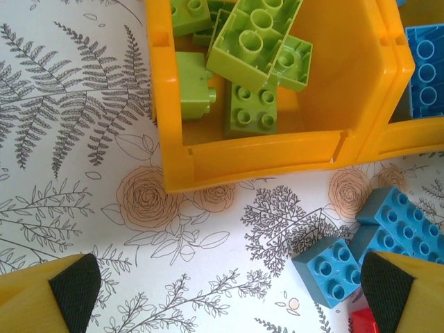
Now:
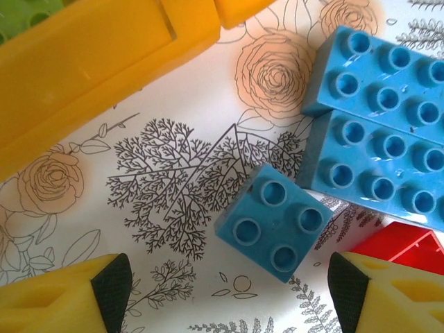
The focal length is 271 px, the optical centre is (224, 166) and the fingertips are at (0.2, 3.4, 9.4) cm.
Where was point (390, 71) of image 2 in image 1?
[411, 219]
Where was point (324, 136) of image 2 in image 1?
[372, 237]
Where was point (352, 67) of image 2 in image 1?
[395, 209]
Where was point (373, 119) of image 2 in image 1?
[397, 239]
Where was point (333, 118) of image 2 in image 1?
[379, 230]
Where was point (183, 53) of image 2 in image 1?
[330, 168]
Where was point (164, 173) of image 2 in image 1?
[276, 217]
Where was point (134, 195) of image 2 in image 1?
[256, 222]
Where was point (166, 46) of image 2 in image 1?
[327, 163]
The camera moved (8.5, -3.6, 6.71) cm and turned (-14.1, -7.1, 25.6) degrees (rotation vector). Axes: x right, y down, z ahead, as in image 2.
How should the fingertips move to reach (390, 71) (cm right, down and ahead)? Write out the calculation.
Same point in image 1: (411, 219)
Lens distortion: small
With the camera's turn undone = (411, 219) rotated by (14.1, 7.1, -25.6) degrees = (459, 51)
Shift in x = 459 − 390 = 69 px
Pixels from centre = 459 − 224 = 235 px
Depth = (focal length × move right − pixels from centre × move ahead) / shift = (271 × 8.5 − 235 × 6.71) / 69 = (2303.5 − 1576.85) / 69 = 726.65 / 69 = 10.5 cm
Right of the camera = (x − centre x) × depth / focal length = (390 − 224) × 10.5 / 271 = 6.4 cm
Down from the camera = (y − centre y) × depth / focal length = (71 − 166) × 10.5 / 271 = -3.7 cm
From the fingertips = (right, down, depth) − fingertips = (6.4, -3.7, 10.5) − (0.2, 3.4, 9.4) = (6.2, -7.1, 1.1) cm
Between the fingers? no
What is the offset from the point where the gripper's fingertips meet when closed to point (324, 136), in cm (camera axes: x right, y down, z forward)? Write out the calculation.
Same point in image 1: (372, 237)
Lens distortion: small
With the camera's turn undone = (372, 237) rotated by (14.1, 7.1, -25.6) degrees = (420, 90)
Shift in x = 420 − 324 = 96 px
Pixels from centre = 420 − 224 = 196 px
Depth = (focal length × move right − pixels from centre × move ahead) / shift = (271 × 8.5 − 196 × 6.71) / 96 = (2303.5 − 1315.16) / 96 = 988.34 / 96 = 10.3 cm
Right of the camera = (x − centre x) × depth / focal length = (324 − 224) × 10.3 / 271 = 3.8 cm
Down from the camera = (y − centre y) × depth / focal length = (136 − 166) × 10.3 / 271 = -1.1 cm
From the fingertips = (right, down, depth) − fingertips = (3.8, -1.1, 10.3) − (0.2, 3.4, 9.4) = (3.6, -4.5, 0.9) cm
Between the fingers? no
